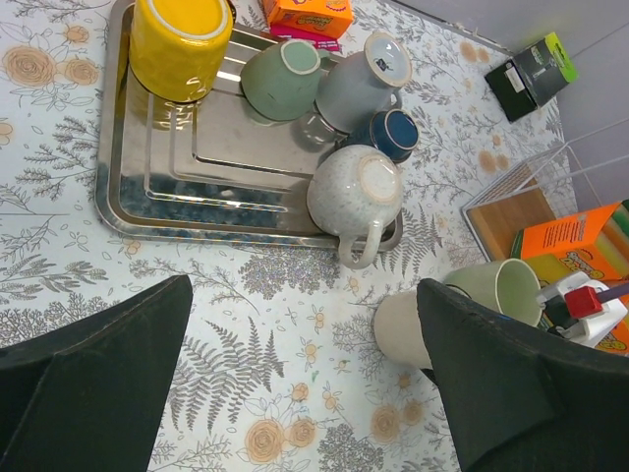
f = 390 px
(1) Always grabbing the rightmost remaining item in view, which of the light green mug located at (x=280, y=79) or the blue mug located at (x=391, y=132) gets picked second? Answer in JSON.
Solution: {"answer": "the light green mug"}
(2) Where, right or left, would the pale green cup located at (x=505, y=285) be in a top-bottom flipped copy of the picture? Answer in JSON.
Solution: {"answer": "right"}
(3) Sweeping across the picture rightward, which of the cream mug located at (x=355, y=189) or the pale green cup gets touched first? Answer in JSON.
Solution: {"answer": "the cream mug"}
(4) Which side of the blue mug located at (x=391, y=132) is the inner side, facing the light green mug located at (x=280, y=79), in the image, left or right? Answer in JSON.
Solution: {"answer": "left"}
